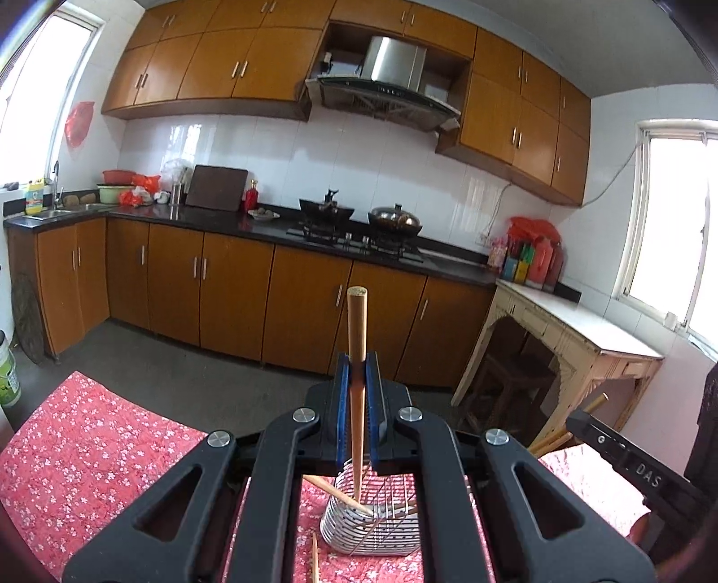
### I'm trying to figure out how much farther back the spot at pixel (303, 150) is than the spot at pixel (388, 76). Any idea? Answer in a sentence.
My estimate is 0.40 m.

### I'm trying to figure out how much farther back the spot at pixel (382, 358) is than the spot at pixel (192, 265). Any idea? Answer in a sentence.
My estimate is 0.26 m.

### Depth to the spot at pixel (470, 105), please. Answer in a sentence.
Its depth is about 1.24 m.

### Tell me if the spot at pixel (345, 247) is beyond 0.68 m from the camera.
Yes.

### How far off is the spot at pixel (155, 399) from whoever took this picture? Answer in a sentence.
I'd say 0.96 m.

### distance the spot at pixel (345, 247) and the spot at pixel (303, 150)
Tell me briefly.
approx 0.82 m

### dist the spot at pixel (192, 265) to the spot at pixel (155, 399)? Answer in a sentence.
It comes to 0.70 m.

